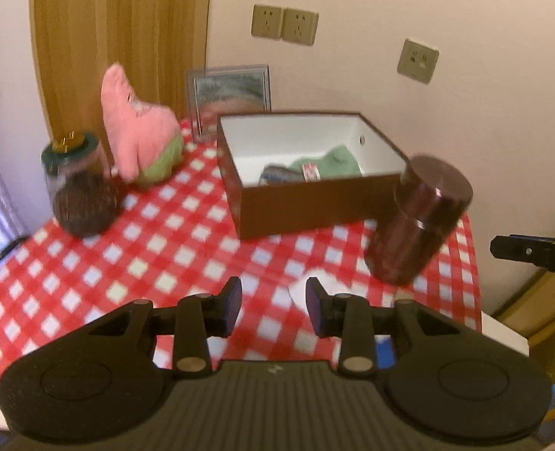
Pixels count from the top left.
**quick q: the point at <367, 141> farther from cam than the point at <419, 238>? (Y/N)**
Y

**Find which of the point at <174, 137> and the point at <388, 402> lies farther from the camera.**
The point at <174, 137>

**Any idea how far the point at <419, 238> is from the point at <281, 305>?**
21.4 cm

**Q: distance between the point at <174, 137> and the point at <162, 72>?**
22.6 cm

**Which of the point at <162, 72> and the point at <151, 40> is at the greater distance from the camera?**
The point at <162, 72>

**How far off is the point at <281, 305> from whoever took this picture?**
39.6 cm

